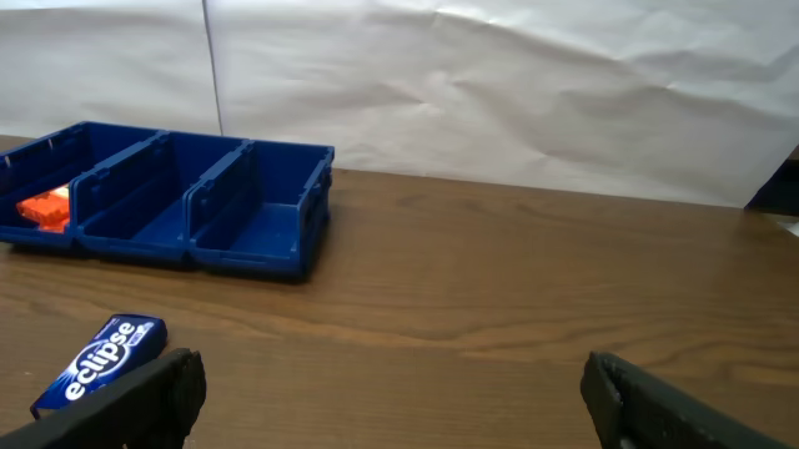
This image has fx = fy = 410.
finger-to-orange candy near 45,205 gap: 43.1 cm.
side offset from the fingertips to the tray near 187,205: Left by 18.1 cm.
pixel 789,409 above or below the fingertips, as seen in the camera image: Below.
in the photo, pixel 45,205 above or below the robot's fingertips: Above.
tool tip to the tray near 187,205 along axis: 23.4 cm.
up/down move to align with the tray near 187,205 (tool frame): Down by 7.1 cm.
